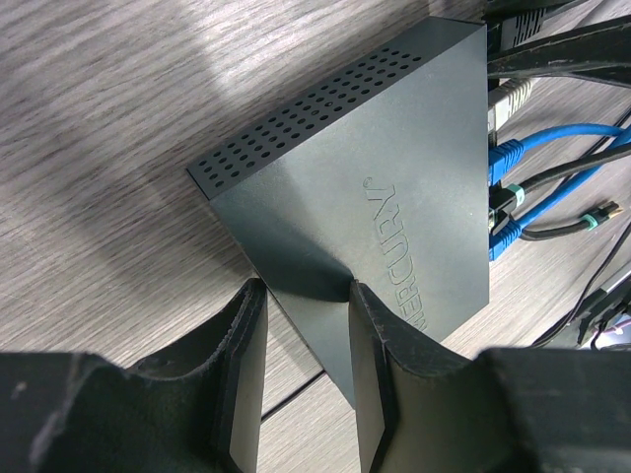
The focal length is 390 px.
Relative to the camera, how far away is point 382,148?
0.12 metres

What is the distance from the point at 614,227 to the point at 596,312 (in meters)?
0.16

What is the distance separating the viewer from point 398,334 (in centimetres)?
9.0

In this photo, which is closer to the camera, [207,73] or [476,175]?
[207,73]

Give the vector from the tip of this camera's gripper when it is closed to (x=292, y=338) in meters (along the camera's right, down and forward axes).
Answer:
(-0.008, 0.031, 0.041)

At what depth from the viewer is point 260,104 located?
119 millimetres

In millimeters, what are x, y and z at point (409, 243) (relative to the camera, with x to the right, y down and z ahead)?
(37, 2, 153)

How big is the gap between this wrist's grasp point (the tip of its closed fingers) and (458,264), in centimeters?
7.7

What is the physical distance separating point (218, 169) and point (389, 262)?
0.08m

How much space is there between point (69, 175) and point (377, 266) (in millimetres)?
104

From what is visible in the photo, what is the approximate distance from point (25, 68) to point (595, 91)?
262 mm

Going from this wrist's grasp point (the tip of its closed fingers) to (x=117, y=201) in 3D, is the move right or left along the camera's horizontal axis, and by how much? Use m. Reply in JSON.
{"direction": "left", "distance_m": 0.054}

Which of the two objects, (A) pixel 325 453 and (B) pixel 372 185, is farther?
(A) pixel 325 453

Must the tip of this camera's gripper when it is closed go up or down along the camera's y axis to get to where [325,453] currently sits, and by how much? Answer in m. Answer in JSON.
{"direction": "down", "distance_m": 0.142}

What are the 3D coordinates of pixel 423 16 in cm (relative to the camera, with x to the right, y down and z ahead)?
(3.7, -7.7, 13.2)

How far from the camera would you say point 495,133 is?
0.16 meters

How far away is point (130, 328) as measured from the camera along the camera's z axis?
0.14 meters

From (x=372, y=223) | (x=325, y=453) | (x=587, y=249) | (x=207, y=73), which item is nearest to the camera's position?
(x=207, y=73)

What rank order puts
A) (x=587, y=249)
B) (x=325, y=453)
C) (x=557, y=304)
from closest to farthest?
(x=325, y=453), (x=587, y=249), (x=557, y=304)

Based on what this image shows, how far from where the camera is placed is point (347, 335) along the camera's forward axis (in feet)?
0.53

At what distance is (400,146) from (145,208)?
0.267 feet

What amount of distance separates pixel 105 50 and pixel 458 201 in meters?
0.13

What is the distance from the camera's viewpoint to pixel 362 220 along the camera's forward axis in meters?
0.13

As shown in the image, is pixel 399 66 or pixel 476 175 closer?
pixel 399 66

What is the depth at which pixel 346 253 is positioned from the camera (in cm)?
13.6

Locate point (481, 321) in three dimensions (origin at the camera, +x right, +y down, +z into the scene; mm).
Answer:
(133, 67, 311)

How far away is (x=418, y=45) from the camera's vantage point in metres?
0.12
